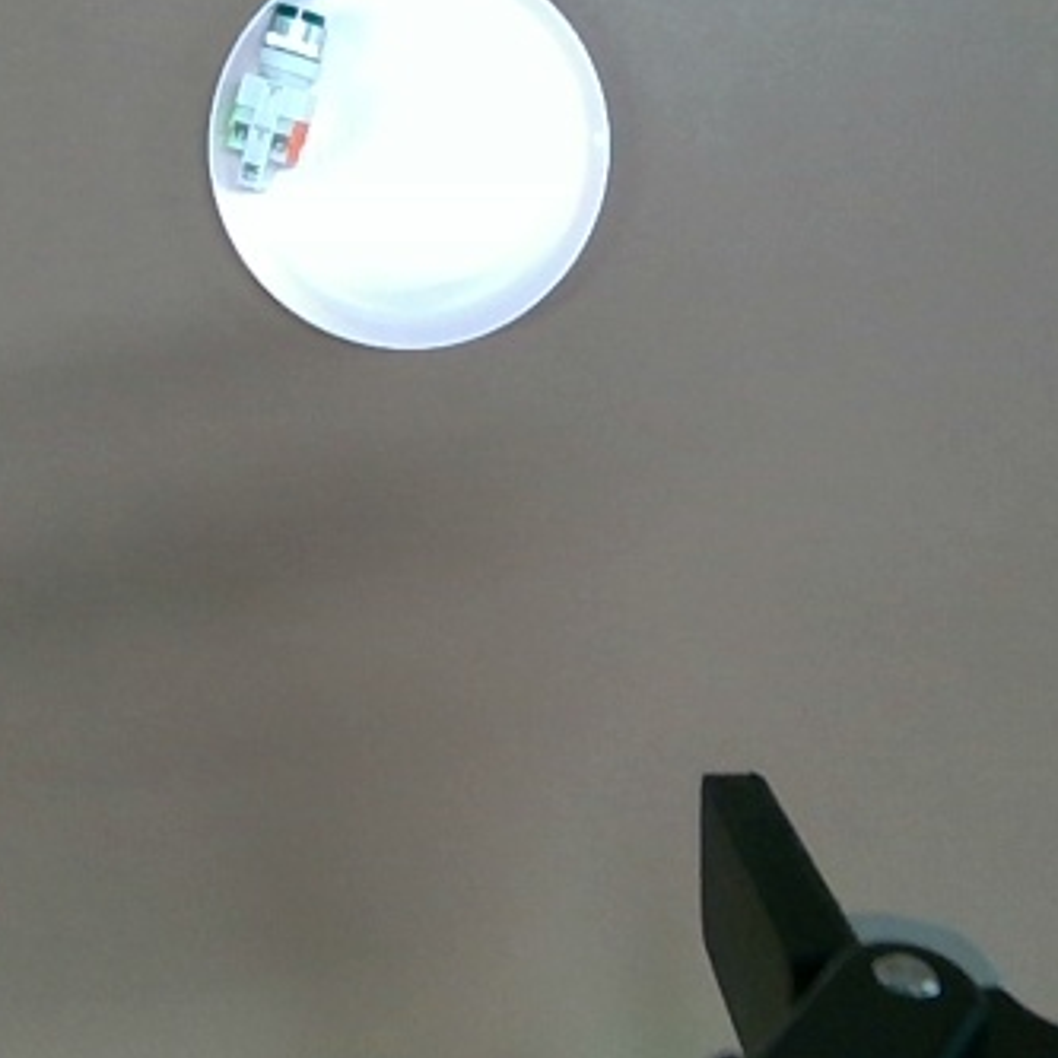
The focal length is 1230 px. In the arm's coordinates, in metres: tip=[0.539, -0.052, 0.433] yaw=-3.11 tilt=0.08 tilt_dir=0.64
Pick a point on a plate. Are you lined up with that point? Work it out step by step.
Plate: pixel (436, 204)
Where the gripper would land: (447, 338)
Offset right in the picture ~ -0.006 m
Offset up in the picture ~ 0.061 m
Picture right, in the arm's axes = (cos(yaw), sin(yaw)) = (cos(-3.11), sin(-3.11)) = (-1.000, -0.032)
Picture up, in the arm's axes = (-sin(yaw), cos(yaw)) = (0.032, -1.000)
Move = offset right * picture right + offset up * picture up = -0.006 * (-1.000, -0.032) + 0.061 * (0.032, -1.000) = (0.008, -0.061) m
Goal = tip + move = (0.539, -0.052) + (0.008, -0.061) = (0.547, -0.113) m
Length of the move = sqrt(0.008**2 + (-0.061)**2) = 0.062 m
Lined up (within 0.02 m)? 0.062 >= 0.02, so no
